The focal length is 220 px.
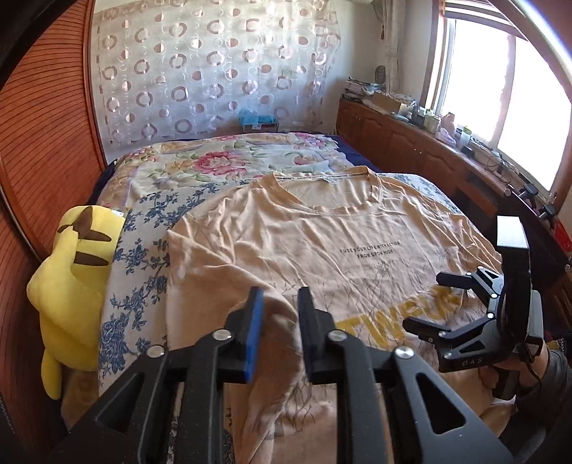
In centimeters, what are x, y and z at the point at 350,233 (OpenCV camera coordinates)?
(9.8, -1.0, 29.9)

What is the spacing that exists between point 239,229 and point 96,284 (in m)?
0.318

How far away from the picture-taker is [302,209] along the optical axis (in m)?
0.327

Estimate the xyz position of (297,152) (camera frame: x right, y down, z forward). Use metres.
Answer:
(0.095, -0.481, 1.146)

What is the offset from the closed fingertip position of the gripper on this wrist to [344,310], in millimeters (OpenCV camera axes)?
(67, 38, 84)

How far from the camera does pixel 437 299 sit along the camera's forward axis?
221mm

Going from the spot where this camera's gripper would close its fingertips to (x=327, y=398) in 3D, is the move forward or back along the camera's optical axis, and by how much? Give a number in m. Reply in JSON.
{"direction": "forward", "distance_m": 0.020}

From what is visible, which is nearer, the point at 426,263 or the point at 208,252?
the point at 208,252

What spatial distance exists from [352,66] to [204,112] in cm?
155.2

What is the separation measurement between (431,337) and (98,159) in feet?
4.428

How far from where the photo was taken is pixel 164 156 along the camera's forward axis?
1.029 meters

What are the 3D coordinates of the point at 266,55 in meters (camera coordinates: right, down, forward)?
(-0.116, -1.608, 1.423)

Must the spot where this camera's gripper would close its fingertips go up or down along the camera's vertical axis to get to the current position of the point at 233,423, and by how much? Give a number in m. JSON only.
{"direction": "down", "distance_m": 0.110}

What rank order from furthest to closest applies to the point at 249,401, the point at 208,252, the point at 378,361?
the point at 208,252, the point at 249,401, the point at 378,361

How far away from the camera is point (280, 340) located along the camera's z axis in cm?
14.0

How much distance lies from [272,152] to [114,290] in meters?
1.065

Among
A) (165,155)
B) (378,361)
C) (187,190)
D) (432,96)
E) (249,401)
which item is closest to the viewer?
(378,361)

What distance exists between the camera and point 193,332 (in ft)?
0.575

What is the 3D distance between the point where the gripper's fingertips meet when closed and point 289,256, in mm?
132

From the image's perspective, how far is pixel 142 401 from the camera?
0.041m

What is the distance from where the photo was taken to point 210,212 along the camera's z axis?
295 millimetres

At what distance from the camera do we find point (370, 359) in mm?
64

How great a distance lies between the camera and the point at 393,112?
4.637 feet

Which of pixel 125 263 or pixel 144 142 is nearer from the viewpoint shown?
pixel 125 263

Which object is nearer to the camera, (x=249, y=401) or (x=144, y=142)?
(x=249, y=401)

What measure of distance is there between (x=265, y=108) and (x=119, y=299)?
80.41 inches

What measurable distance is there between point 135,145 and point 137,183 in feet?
4.016
